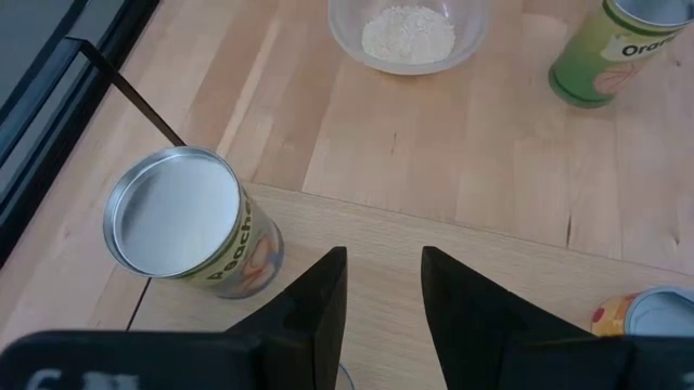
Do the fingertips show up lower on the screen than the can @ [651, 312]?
no
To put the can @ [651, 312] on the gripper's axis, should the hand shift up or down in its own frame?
down
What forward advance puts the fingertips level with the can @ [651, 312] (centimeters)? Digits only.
7.7
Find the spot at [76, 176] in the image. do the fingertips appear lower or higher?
lower
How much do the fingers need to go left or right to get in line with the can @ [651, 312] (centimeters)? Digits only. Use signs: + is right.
+17.1
